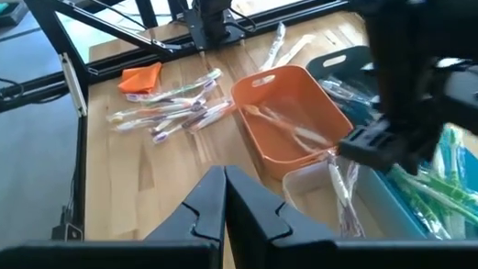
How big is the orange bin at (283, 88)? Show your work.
Physical size ≈ 15.3 cm
Opposite edges: (249, 134), (328, 96)
Size in the image = √((328 − 249)² + (134 − 96)²) = 88 px
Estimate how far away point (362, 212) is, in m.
0.443
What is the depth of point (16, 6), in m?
3.109
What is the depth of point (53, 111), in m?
2.094
